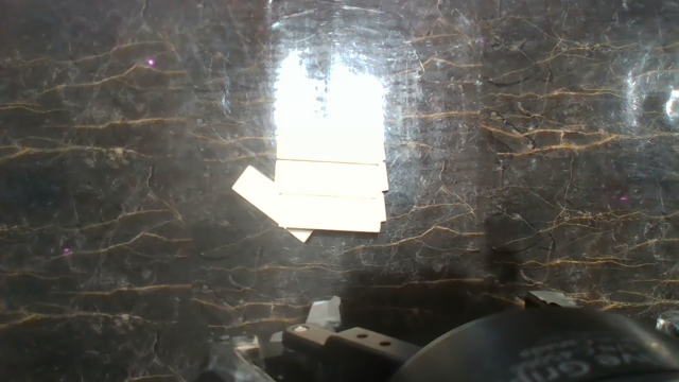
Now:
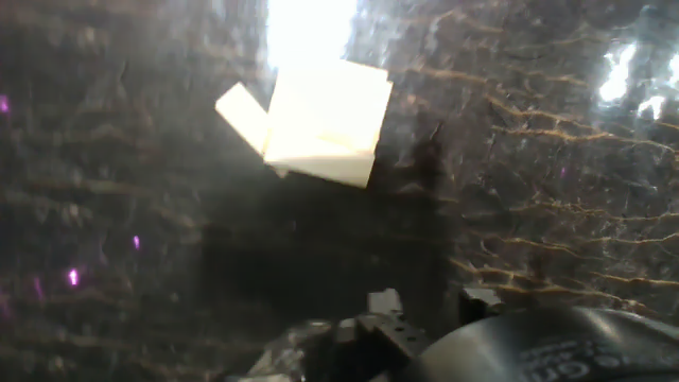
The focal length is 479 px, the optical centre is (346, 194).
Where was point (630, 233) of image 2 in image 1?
[676, 231]
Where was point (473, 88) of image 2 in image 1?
[469, 122]
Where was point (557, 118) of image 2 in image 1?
[560, 131]
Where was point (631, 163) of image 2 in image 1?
[653, 159]
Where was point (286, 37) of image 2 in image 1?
[286, 116]
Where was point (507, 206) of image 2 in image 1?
[536, 228]
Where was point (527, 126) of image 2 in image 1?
[533, 146]
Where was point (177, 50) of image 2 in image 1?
[194, 148]
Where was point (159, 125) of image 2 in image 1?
[188, 218]
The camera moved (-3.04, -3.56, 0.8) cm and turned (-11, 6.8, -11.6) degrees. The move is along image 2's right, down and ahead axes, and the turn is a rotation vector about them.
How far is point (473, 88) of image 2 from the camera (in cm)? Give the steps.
In image 1: (469, 122)
Lens distortion: small
Without the rotation = (469, 122) rotated by (11, -6.8, 11.6) degrees = (436, 49)
Parallax in y = 49 - 88 = -39 px
Pixels from centre = 49 - 194 = -145 px
Depth = (focal length * move down - pixels from centre * move ahead) / parallax = (479 * (-3.56) - (-145) * 0.8) / (-39) = (-1705.24 - (-116)) / (-39) = -1589.24 / (-39) = 40.7 cm
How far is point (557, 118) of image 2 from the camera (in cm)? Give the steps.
In image 1: (560, 131)
Lens distortion: small
Without the rotation = (560, 131) rotated by (11, -6.8, 11.6) degrees = (519, 79)
Parallax in y = 79 - 118 = -39 px
Pixels from centre = 79 - 194 = -115 px
Depth = (focal length * move down - pixels from centre * move ahead) / parallax = (479 * (-3.56) - (-115) * 0.8) / (-39) = (-1705.24 - (-92)) / (-39) = -1613.24 / (-39) = 41.4 cm
